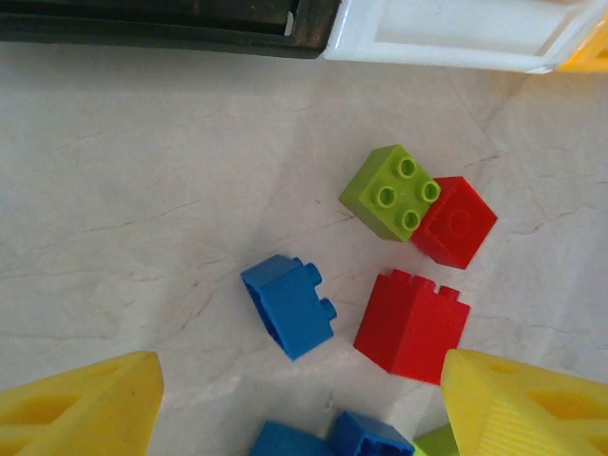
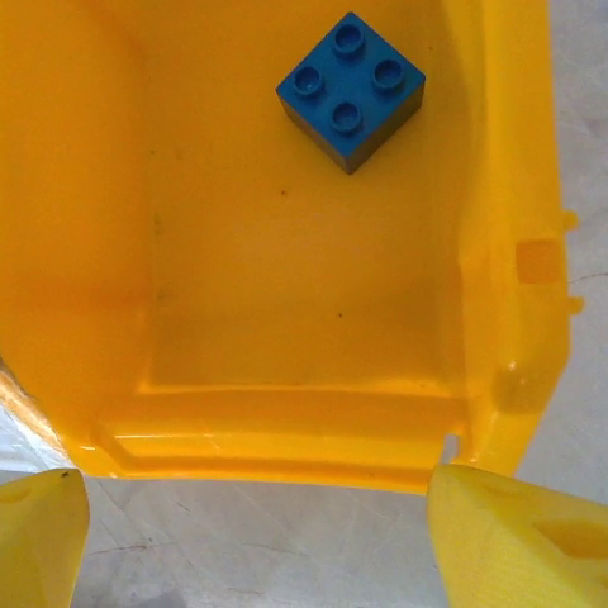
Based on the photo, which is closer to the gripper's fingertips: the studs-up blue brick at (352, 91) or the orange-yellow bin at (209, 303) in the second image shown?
The orange-yellow bin.
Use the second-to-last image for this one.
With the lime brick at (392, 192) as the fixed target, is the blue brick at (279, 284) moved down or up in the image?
Up.
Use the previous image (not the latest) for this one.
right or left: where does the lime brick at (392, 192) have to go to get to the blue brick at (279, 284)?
Left.
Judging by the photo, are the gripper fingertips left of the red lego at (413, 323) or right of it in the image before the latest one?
Left.
